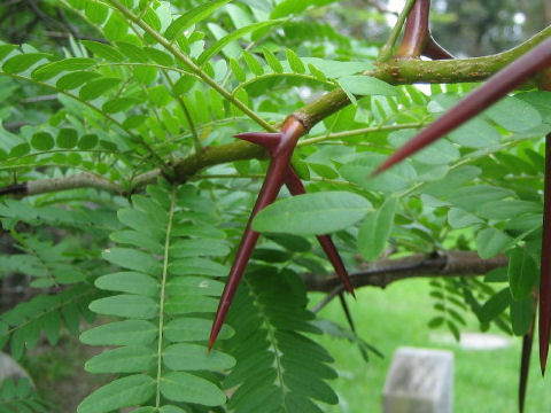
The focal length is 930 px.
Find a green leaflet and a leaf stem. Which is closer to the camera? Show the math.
Green leaflet: at (312, 213), depth ~ 23.1 cm
Leaf stem: at (162, 302), depth ~ 29.5 cm
Comparison: 23.1 < 29.5
Closer to the camera: green leaflet
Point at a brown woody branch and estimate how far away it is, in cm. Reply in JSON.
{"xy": [411, 270], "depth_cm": 41.9}
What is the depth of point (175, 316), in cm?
30.0
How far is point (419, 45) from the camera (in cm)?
28.1
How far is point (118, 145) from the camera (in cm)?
35.8
